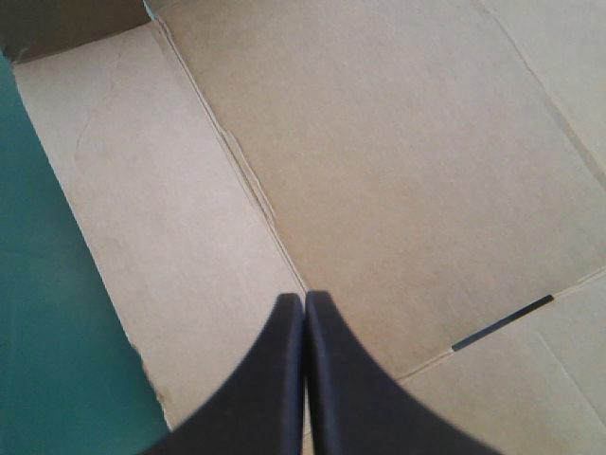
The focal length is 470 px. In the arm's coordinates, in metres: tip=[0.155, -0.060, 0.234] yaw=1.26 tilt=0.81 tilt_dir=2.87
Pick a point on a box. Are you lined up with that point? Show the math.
Box: pixel (379, 171)
Going straight down, the gripper lands at: (320, 385)
Offset right in the image ~ 0.049 m
Offset up in the image ~ 0.142 m
Image right, in the arm's axes = (cos(yaw), sin(yaw)) = (cos(1.26), sin(1.26)) = (0.306, 0.952)
Image up, in the arm's axes = (-sin(yaw), cos(yaw)) = (-0.952, 0.306)
Move = offset right * image right + offset up * image up = 0.049 * (0.306, 0.952) + 0.142 * (-0.952, 0.306) = (-0.120, 0.090) m
New position = tip + move = (0.155, -0.060) + (-0.120, 0.090) = (0.035, 0.030) m
Distance to move = sqrt((-0.120)**2 + 0.090**2) = 0.150 m
Lined up (within 0.02 m)? 0.150 >= 0.02, so no
